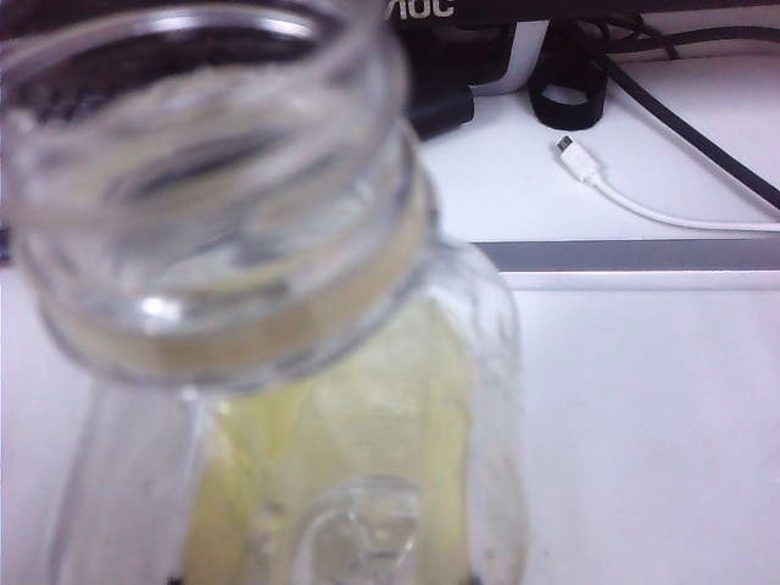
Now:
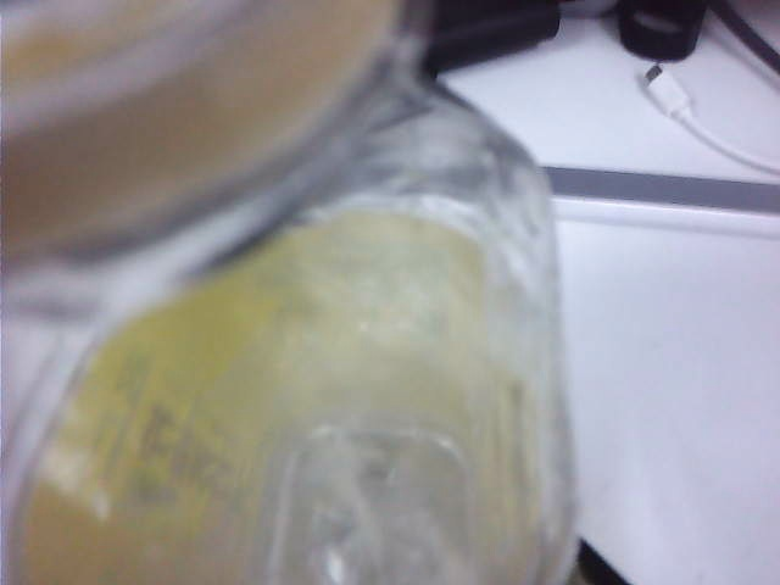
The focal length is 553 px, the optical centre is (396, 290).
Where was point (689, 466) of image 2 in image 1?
[626, 542]
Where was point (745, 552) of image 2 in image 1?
out of view
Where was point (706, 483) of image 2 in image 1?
[644, 557]
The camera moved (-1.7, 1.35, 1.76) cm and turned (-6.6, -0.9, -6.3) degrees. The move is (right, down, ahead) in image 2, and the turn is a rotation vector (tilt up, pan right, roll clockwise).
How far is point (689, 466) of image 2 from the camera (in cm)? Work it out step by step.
In image 1: (626, 542)
Lens distortion: small
With the camera's turn undone = (626, 542) rotated by (6.6, 0.9, 6.3) degrees = (601, 493)
Disparity in x = 601 - 689 = -88 px
Pixels from centre = 601 - 396 = 205 px
Depth = (focal length × move right - pixels from centre × move ahead) / disparity = (553 × (-1.7) - 205 × 1.76) / (-88) = (-940.1 - 360.8) / (-88) = -1300.9 / (-88) = 14.8 cm
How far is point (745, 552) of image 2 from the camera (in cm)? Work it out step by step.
In image 1: out of view, so can't triangulate
Depth ≈ 13.9 cm
